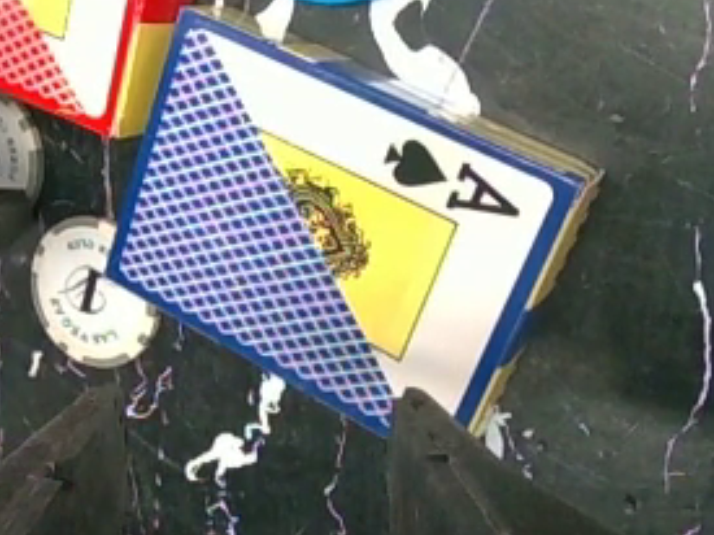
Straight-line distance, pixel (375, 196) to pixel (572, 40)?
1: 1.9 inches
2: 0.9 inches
1: 1.9 inches
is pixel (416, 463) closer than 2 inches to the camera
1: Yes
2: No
2: No
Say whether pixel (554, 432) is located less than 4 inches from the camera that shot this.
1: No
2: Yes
1: No
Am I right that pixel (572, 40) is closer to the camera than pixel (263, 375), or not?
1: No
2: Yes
2: Yes
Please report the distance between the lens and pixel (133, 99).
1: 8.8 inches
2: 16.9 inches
1: 8.8 inches
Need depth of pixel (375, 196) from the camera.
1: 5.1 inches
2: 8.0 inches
2: 8.0 inches
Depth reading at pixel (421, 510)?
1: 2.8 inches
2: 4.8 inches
2: 4.8 inches
